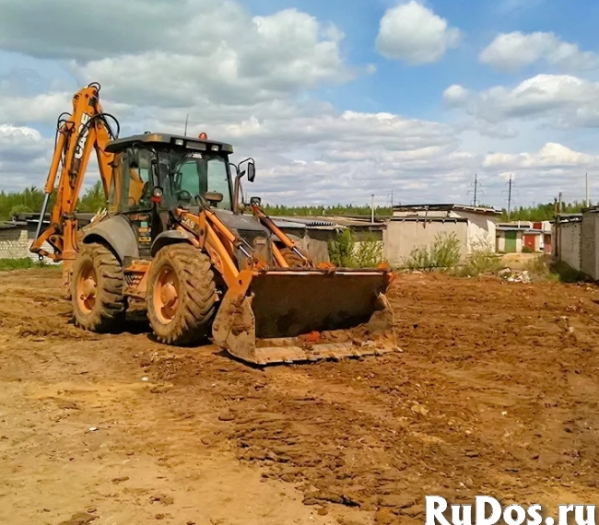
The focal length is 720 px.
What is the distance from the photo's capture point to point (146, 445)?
17.5 ft

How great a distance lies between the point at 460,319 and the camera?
12891mm

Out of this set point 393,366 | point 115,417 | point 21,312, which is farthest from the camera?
point 21,312

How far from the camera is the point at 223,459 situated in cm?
506

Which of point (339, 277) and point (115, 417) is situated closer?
point (115, 417)

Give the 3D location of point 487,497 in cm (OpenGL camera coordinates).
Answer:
(116, -145, -438)

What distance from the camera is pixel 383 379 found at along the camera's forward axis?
735cm

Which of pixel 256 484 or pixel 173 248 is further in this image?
pixel 173 248

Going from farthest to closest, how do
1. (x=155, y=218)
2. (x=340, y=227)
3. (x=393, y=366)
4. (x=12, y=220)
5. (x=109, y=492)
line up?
(x=12, y=220) > (x=340, y=227) > (x=155, y=218) > (x=393, y=366) > (x=109, y=492)

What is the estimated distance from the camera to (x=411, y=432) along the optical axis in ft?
18.5

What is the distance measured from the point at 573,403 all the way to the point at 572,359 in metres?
2.37

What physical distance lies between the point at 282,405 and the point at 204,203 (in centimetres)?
372

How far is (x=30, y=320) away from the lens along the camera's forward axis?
37.2ft

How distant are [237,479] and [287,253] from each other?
4968mm

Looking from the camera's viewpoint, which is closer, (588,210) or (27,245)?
(588,210)

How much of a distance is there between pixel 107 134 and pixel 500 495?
965 cm

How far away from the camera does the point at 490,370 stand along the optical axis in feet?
26.7

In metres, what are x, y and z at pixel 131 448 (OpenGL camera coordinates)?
(-1.24, -1.37, -5.26)

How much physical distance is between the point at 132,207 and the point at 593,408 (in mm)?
6414

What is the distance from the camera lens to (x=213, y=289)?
8201 millimetres

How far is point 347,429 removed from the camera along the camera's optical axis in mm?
5623

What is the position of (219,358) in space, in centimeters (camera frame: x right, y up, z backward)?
(-88, -107, -794)

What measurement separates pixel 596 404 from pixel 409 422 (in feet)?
6.90
